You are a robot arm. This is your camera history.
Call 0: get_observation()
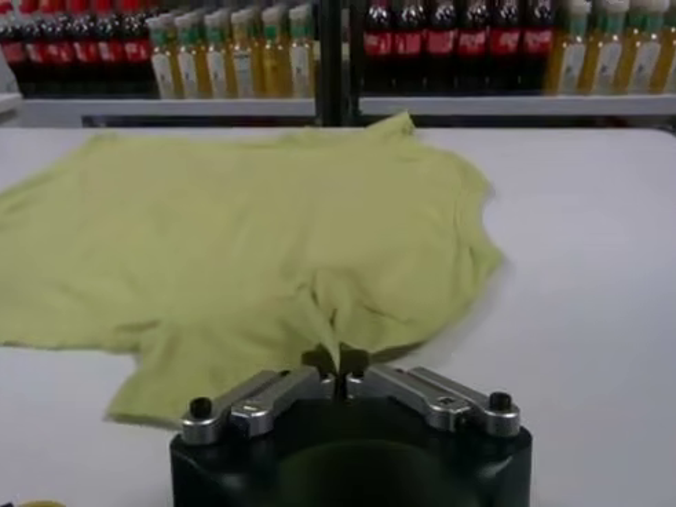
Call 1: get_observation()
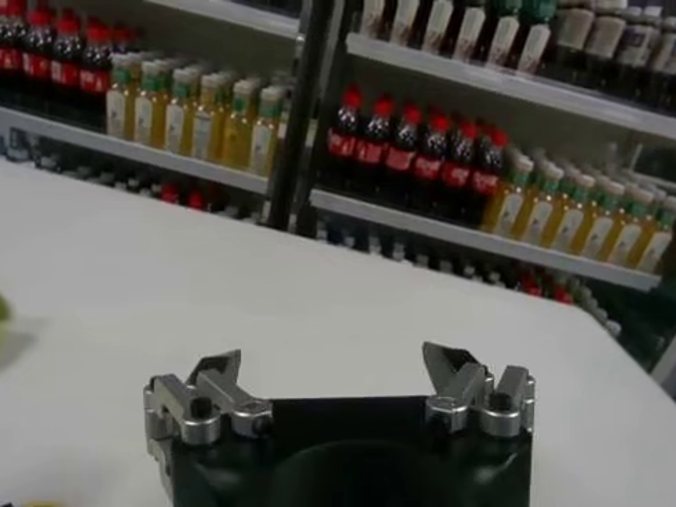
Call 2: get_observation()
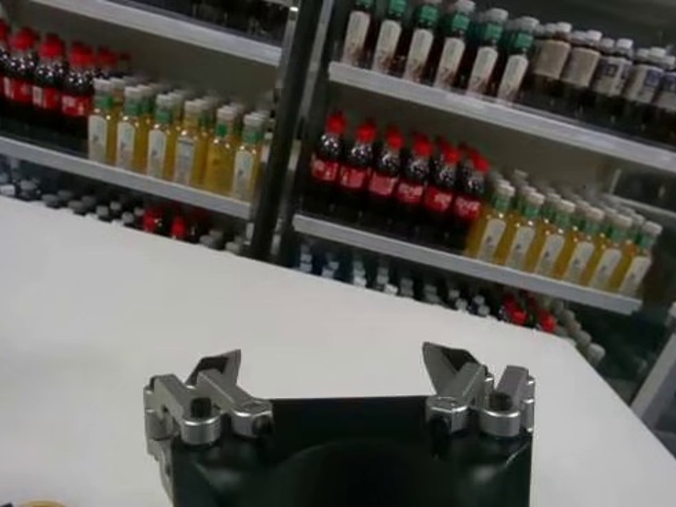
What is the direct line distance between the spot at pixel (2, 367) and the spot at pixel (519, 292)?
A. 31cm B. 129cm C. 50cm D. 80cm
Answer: B
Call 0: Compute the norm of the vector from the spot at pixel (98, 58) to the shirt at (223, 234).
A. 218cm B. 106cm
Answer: B
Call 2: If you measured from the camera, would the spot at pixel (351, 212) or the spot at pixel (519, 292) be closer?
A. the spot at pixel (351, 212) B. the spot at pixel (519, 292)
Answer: A
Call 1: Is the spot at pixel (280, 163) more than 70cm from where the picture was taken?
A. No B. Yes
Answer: B
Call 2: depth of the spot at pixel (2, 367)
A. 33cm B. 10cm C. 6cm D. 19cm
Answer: A
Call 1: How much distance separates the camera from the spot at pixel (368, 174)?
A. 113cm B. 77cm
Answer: A
